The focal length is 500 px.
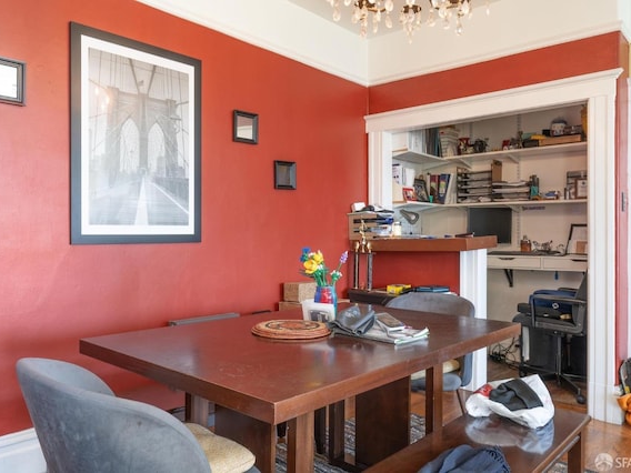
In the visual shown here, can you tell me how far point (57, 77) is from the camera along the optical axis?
242 centimetres

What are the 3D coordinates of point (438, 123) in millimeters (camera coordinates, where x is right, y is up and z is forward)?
(957, 880, 3924)

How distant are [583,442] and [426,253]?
211 centimetres

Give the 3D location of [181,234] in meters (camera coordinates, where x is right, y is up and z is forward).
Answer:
(-0.77, 0.01, 2.90)

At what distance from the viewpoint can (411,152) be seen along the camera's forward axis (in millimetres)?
4381

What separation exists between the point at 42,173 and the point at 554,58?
125 inches

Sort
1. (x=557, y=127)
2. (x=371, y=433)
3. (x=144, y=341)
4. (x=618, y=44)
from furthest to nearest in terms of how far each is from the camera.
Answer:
(x=557, y=127) > (x=618, y=44) > (x=371, y=433) > (x=144, y=341)

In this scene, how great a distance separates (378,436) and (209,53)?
236 cm

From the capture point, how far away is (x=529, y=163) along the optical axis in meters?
4.91

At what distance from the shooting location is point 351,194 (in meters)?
4.15

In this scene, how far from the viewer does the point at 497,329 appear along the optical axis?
196 centimetres

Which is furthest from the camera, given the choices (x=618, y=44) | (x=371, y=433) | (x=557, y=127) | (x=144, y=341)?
(x=557, y=127)

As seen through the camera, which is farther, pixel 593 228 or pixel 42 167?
pixel 593 228

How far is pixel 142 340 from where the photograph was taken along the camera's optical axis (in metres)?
1.75

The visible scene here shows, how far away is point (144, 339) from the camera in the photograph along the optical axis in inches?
69.7

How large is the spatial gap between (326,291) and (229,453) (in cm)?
81

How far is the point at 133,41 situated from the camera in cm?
269

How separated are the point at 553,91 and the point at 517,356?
250 cm

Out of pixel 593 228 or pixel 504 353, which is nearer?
pixel 593 228

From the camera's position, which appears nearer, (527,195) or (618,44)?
(618,44)

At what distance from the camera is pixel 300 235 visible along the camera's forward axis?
3674mm

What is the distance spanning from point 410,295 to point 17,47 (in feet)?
7.55

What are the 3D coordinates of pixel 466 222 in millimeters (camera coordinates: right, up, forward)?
(1567, 145, 5238)
